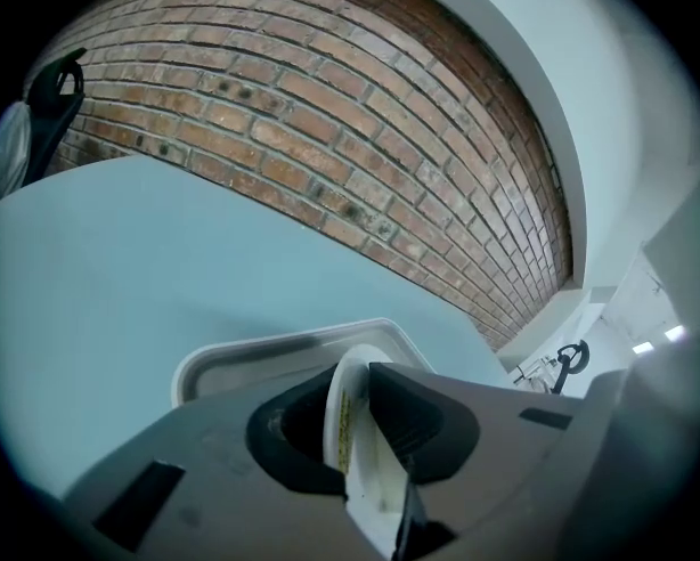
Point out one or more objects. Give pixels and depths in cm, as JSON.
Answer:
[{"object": "tray", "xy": [275, 347], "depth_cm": 11.9}]

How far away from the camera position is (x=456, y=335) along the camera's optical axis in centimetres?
39.7

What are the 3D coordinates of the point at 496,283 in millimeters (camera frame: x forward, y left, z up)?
(604, -632, -14)

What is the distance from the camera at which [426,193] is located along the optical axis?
0.385 metres

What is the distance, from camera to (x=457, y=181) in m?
0.371

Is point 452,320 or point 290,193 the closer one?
point 290,193

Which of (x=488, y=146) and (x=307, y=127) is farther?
(x=488, y=146)

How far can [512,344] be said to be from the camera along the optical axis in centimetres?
96.3

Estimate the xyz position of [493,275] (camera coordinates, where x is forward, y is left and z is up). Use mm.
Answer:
(574, -580, 20)

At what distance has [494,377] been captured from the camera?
32.2cm

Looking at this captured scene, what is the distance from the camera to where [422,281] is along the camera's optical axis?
0.541 metres

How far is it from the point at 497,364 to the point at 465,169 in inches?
23.17

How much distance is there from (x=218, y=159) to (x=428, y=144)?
1.572 feet

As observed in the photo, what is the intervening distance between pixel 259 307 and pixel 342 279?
6.31 inches

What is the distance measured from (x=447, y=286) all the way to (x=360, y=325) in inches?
20.28

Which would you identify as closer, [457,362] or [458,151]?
[457,362]

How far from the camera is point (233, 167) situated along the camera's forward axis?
300mm

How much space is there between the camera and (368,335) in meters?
0.192
